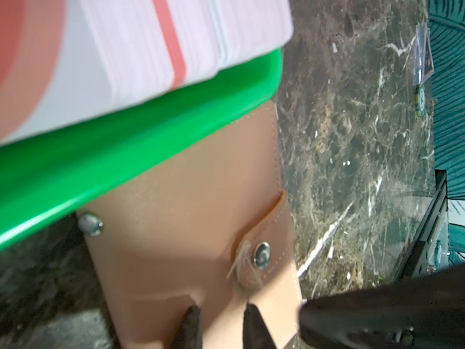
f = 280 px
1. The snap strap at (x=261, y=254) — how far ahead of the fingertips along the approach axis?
Approximately 18 mm
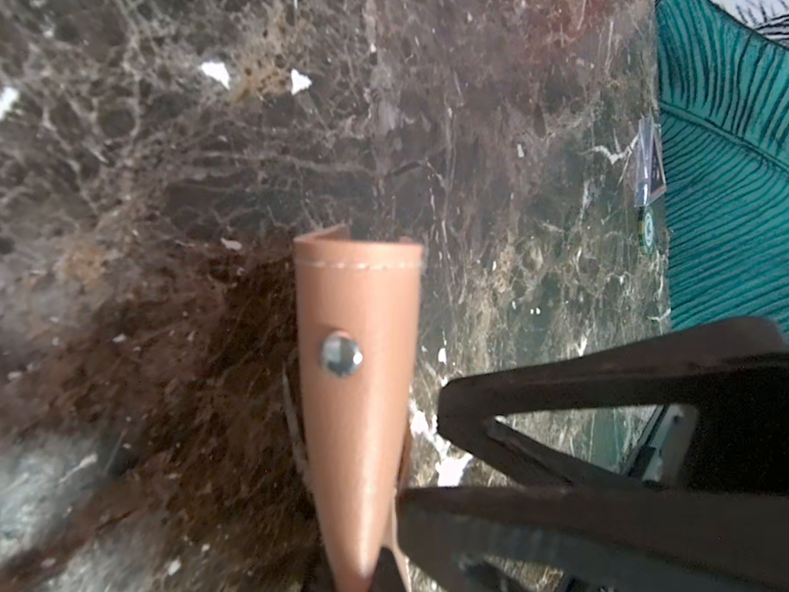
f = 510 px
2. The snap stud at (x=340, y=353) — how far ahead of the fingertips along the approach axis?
Approximately 8 mm
